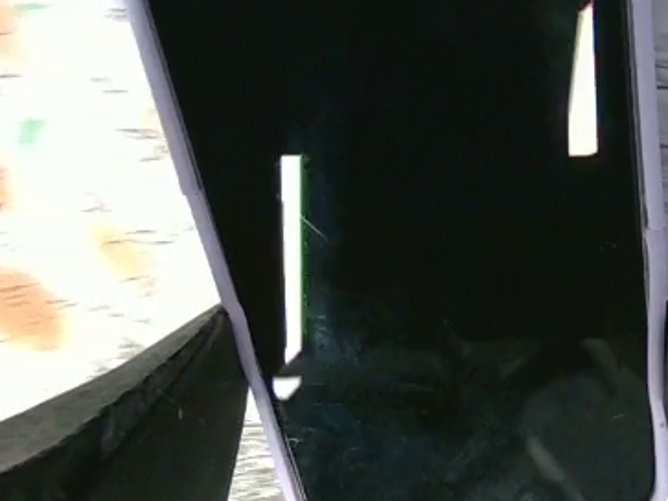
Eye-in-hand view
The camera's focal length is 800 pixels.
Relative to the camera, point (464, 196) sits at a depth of 124mm.
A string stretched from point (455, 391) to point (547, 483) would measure 27mm.
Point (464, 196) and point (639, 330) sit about 39mm from each other.
